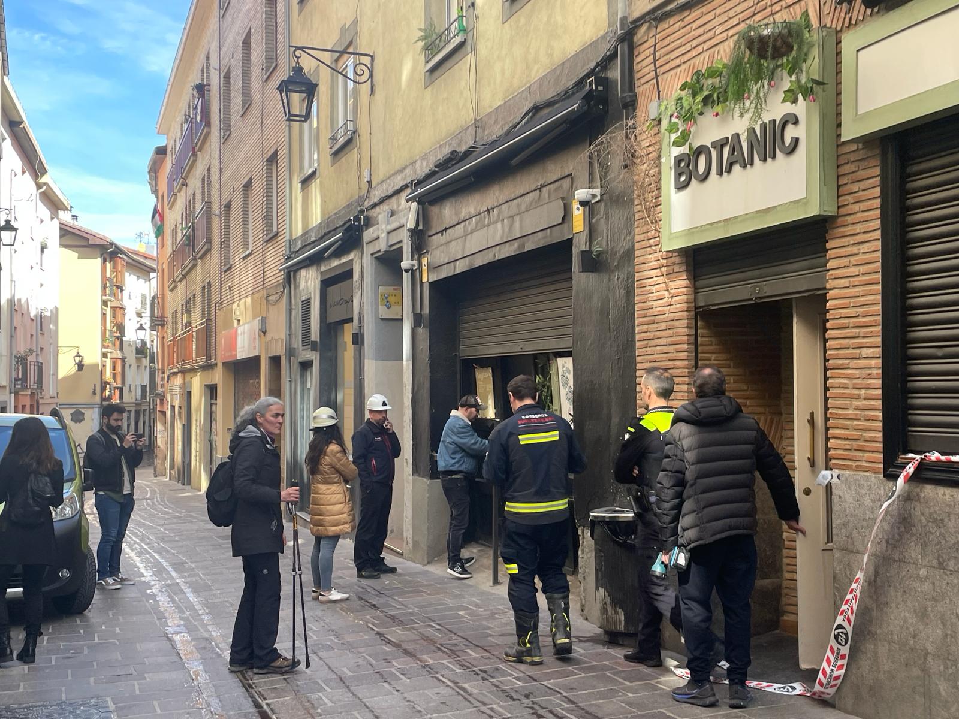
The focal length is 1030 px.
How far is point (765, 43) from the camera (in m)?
5.883
